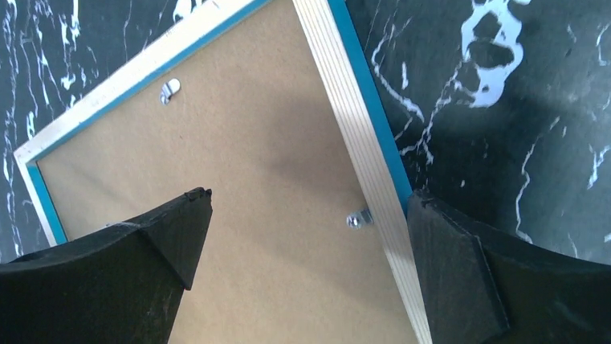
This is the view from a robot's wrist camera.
Input: What's the depth of the brown backing board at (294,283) in this frame?
Options: 174 centimeters | 85 centimeters | 42 centimeters | 20 centimeters
Output: 20 centimeters
Input: From the jaws, how far left or right is the brown backing board? Use cm. A rough figure will do.
Output: Left: 1 centimeter.
